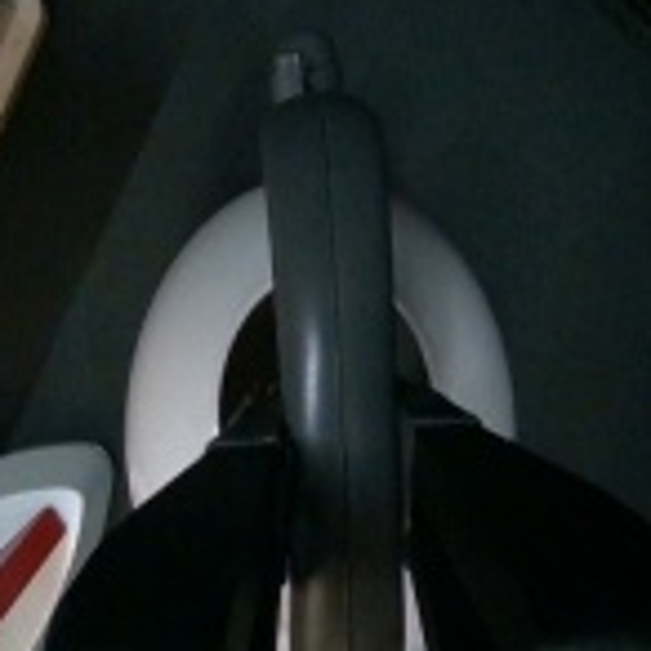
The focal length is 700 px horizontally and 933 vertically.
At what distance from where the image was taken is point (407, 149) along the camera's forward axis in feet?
0.829

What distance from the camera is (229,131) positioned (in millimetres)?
249

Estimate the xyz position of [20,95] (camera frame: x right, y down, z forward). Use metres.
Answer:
(-0.108, -0.061, 0.244)

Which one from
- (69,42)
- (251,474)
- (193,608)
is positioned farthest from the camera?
(69,42)

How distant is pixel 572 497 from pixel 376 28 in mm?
182

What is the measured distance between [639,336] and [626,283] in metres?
0.016

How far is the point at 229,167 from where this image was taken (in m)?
0.251

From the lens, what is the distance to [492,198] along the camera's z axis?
257 millimetres

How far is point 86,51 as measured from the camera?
9.56 inches

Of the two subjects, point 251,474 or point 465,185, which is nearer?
point 251,474

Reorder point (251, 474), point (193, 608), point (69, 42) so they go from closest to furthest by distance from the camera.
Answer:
point (193, 608) < point (251, 474) < point (69, 42)

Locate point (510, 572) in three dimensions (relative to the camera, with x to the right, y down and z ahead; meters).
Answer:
(0.021, 0.021, 0.081)

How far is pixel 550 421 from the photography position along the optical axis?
269 millimetres

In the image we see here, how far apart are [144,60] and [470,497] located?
192mm

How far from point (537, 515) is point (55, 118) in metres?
0.211

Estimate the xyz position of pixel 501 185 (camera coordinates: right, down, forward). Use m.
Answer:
(0.064, -0.038, 0.256)

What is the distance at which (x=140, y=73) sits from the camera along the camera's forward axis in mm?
245

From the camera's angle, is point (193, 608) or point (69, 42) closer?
point (193, 608)

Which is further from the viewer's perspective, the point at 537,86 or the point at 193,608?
the point at 537,86

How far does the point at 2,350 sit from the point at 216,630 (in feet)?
0.700

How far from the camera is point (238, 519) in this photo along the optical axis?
0.092 m

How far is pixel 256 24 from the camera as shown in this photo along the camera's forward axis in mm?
244

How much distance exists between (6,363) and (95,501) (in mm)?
52
